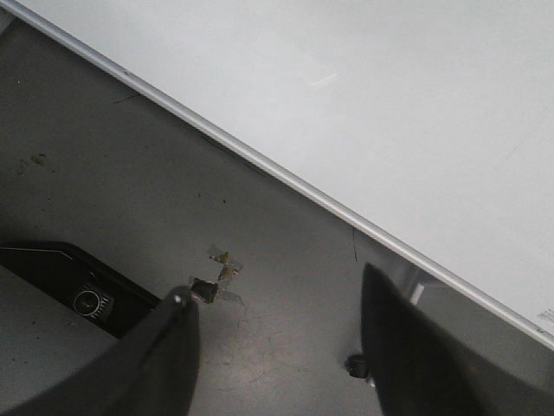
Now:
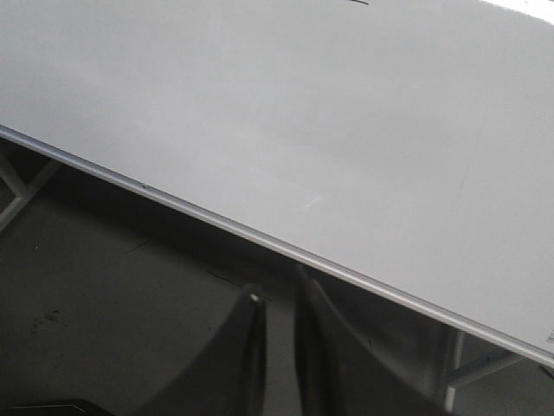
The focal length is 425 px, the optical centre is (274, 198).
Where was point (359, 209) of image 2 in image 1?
[380, 155]
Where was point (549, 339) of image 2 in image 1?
[541, 315]
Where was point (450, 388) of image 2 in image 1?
[420, 285]
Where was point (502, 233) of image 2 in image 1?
[537, 216]
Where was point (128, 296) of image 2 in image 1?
[117, 151]
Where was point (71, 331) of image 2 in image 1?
[58, 177]
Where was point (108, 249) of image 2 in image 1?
[97, 95]
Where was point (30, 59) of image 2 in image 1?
out of view
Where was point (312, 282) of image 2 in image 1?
on the gripper
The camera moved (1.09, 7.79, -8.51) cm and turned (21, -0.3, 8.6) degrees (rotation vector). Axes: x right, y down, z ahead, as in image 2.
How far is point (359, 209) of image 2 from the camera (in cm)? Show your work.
Match in image 1: (380, 155)
Lens distortion: small
Corrected for the turn = (380, 155) rotated by (-21, 0.3, -8.6) degrees = (389, 297)
Disparity in y = 297 − 209 = 88 px
Pixels from centre = 297 − 198 = 99 px
Depth = (focal length × move down − pixels from centre × move ahead) / disparity = (425 × 7.79 − 99 × (-8.51)) / 88 = (3310.75 − (-842.49)) / 88 = 4153.24 / 88 = 47.2 cm
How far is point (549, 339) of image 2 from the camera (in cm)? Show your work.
Match in image 1: (541, 315)
Lens distortion: small
Corrected for the turn = (541, 315) rotated by (-21, 0.3, -8.6) degrees = (621, 457)
Disparity in y = 457 − 339 = 118 px
Pixels from centre = 457 − 198 = 259 px
Depth = (focal length × move down − pixels from centre × move ahead) / disparity = (425 × 7.79 − 259 × (-8.51)) / 118 = (3310.75 − (-2204.09)) / 118 = 5514.84 / 118 = 46.7 cm
